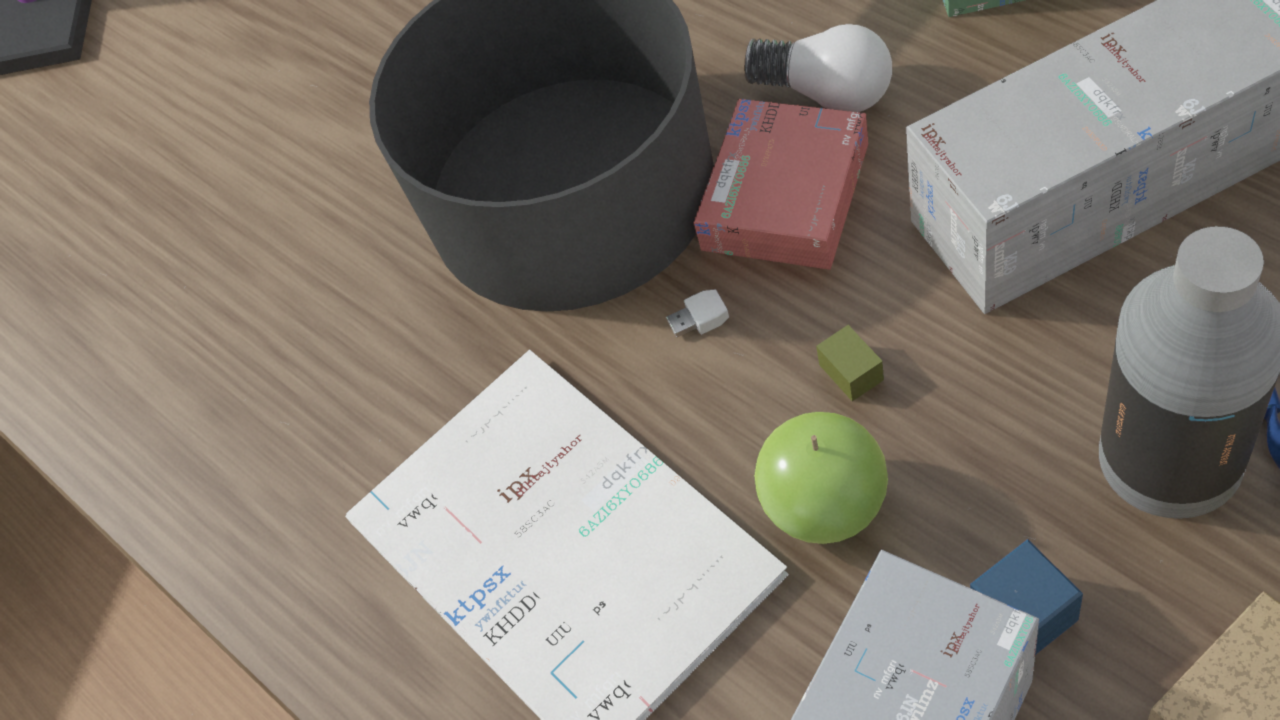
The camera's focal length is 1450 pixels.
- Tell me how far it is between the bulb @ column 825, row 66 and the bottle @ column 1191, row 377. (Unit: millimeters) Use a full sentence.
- From the bulb @ column 825, row 66 to the bottle @ column 1191, row 377 it is 296 mm.
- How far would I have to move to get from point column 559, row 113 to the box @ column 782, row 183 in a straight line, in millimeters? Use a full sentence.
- Taking depth into account, point column 559, row 113 and the box @ column 782, row 183 are 158 mm apart.
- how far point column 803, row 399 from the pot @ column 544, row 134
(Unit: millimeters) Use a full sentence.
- The direct distance between point column 803, row 399 and the pot @ column 544, row 134 works out to 236 mm.
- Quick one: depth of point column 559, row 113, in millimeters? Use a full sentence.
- The camera depth at point column 559, row 113 is 849 mm.
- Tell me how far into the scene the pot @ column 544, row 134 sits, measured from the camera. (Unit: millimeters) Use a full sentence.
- The camera is separated from the pot @ column 544, row 134 by 843 mm.
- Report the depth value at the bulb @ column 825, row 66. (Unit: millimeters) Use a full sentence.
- The bulb @ column 825, row 66 lies at roughly 780 mm from the camera.
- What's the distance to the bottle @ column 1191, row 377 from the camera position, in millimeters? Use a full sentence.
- The depth of the bottle @ column 1191, row 377 is 562 mm.
